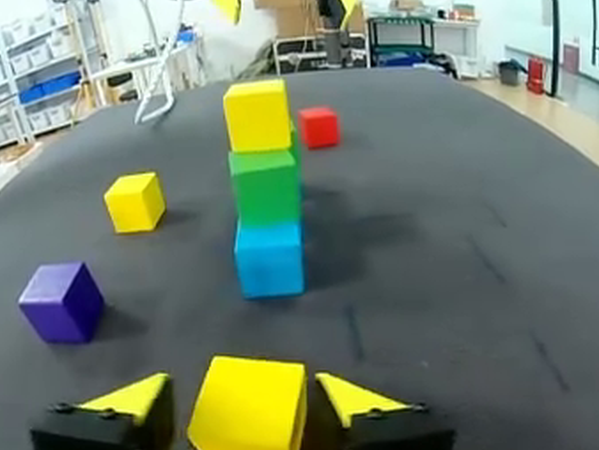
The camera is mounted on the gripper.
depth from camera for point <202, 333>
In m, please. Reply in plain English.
Point <202, 333> is at a depth of 0.161 m.
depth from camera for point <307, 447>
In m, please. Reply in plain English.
Point <307, 447> is at a depth of 0.113 m.
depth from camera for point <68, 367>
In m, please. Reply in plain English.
Point <68, 367> is at a depth of 0.143 m.
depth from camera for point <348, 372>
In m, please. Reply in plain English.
Point <348, 372> is at a depth of 0.139 m.
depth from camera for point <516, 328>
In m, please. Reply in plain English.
Point <516, 328> is at a depth of 0.146 m.
